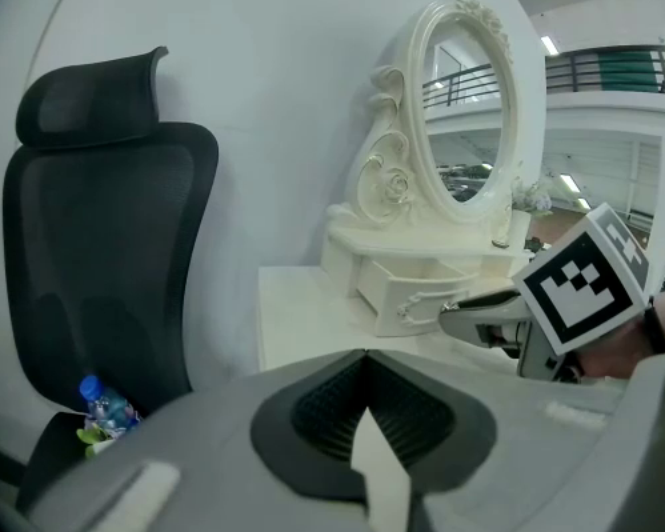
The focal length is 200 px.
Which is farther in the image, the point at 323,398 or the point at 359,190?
the point at 359,190

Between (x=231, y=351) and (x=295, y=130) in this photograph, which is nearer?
(x=295, y=130)

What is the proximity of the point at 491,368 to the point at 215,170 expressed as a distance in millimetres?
455

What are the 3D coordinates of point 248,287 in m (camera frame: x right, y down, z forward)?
(-0.185, 0.048, 0.436)

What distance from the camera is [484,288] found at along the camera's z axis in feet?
1.395

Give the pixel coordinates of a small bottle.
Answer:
(105, 408)

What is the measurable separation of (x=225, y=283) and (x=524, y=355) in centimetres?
48.8

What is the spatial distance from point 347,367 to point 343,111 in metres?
0.464

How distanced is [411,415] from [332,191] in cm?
41.4

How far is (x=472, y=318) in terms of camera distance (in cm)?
15.6

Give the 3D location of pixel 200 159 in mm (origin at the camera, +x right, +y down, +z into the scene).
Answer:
(-204, -155, 259)

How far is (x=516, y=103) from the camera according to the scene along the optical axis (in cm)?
37.5

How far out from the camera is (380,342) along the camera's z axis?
0.232 m

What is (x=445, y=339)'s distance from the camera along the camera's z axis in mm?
241

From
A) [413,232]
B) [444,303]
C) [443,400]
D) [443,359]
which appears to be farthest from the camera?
[413,232]

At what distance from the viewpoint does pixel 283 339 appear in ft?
0.720

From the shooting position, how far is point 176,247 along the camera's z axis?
263 mm

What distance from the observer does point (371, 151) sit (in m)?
0.330

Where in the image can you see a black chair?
(108, 240)
